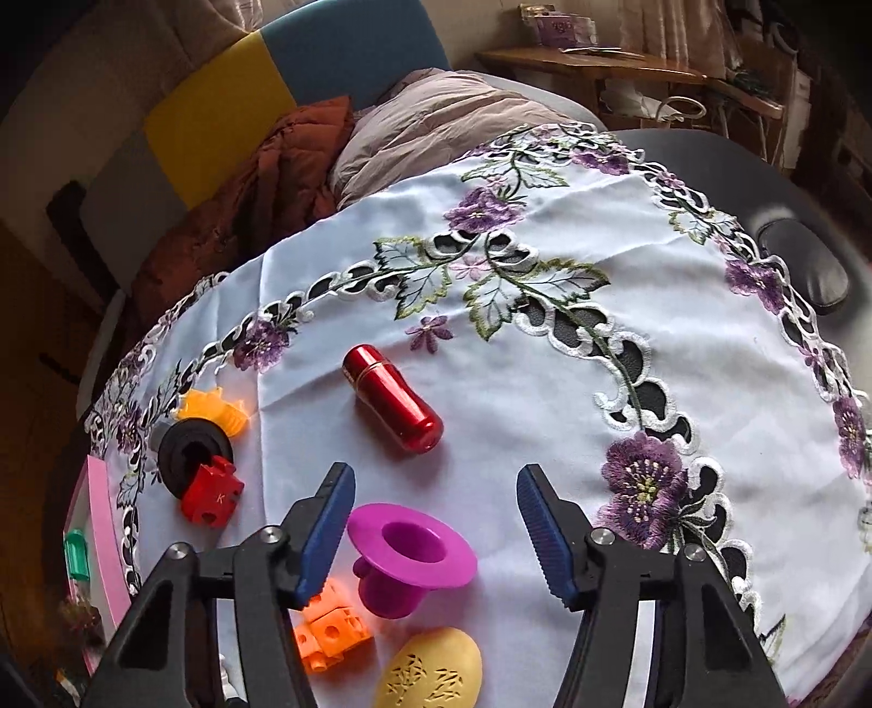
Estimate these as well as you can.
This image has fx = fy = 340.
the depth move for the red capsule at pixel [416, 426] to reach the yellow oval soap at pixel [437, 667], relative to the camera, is closer
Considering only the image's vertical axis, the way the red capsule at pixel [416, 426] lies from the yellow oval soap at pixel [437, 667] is up.
